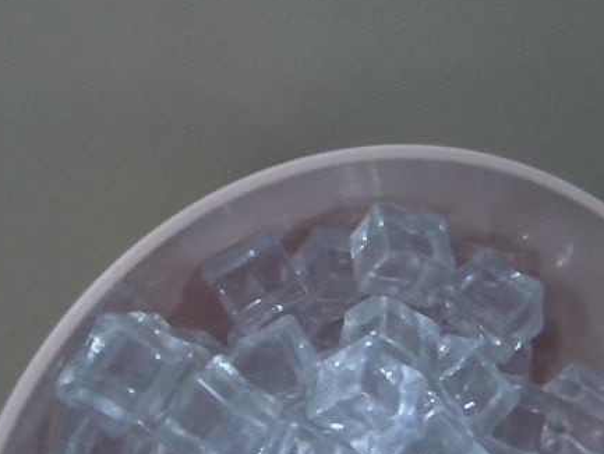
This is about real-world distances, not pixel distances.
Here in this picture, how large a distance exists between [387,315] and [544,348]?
0.065 meters

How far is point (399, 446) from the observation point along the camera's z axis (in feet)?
0.594

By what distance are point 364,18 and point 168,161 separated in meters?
0.098

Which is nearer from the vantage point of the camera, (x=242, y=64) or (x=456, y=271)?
(x=456, y=271)

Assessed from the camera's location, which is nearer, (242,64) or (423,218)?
(423,218)

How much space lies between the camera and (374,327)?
0.614ft

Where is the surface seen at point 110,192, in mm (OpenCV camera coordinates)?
(-69, -13, 231)

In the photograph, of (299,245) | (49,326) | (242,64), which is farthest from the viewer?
(242,64)

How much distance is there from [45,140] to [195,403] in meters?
0.115

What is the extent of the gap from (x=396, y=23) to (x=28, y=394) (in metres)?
0.194

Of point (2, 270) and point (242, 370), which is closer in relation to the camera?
point (242, 370)

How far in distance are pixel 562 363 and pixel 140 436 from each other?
137 mm

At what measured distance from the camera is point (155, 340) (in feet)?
0.542

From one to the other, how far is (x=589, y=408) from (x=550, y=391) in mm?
12

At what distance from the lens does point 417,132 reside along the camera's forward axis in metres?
0.262

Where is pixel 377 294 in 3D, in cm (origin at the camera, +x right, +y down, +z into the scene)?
(2.2, 1.9, 18.8)

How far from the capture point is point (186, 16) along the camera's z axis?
0.242 meters

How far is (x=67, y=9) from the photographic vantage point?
231 mm

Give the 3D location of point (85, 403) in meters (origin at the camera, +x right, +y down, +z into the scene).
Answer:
(-0.053, 0.043, 0.159)

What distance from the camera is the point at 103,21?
23.4 centimetres

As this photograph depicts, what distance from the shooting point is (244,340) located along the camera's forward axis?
187 millimetres

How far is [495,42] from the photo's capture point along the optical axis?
0.898ft

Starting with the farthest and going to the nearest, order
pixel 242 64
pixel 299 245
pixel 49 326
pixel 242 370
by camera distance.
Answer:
1. pixel 242 64
2. pixel 49 326
3. pixel 299 245
4. pixel 242 370
